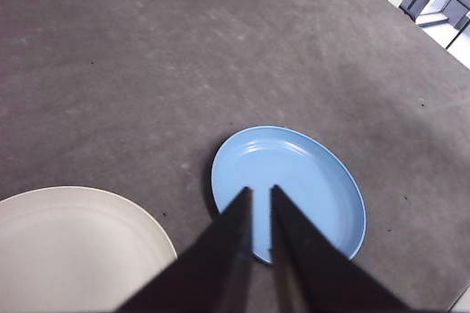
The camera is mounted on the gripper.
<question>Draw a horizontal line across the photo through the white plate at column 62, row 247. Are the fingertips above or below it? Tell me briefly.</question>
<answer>In the photo, the fingertips are above the white plate at column 62, row 247.</answer>
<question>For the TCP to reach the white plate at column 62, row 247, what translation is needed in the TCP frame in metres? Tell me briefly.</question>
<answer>It needs 0.185 meters left, 0.189 meters down and 0.202 meters forward.</answer>
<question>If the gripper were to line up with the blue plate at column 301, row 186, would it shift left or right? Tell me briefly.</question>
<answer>Right for the blue plate at column 301, row 186.</answer>
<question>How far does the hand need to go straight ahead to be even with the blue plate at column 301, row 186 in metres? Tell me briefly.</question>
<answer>0.348 meters or so.</answer>
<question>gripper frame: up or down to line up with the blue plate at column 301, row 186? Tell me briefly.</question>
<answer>It's down in the gripper's frame.</answer>
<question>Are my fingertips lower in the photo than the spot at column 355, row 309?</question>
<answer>No.</answer>
